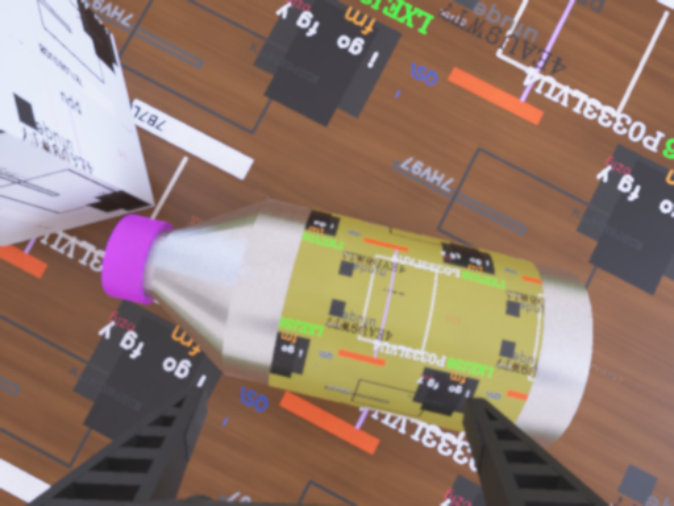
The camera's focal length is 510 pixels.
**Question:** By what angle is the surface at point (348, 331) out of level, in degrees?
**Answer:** 9°

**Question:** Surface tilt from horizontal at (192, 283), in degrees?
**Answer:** 33°

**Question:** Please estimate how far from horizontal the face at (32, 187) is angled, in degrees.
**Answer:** 90°

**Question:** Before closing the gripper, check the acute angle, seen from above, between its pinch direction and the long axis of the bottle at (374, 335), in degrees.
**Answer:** 11°

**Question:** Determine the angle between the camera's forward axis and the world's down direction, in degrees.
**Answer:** 5°

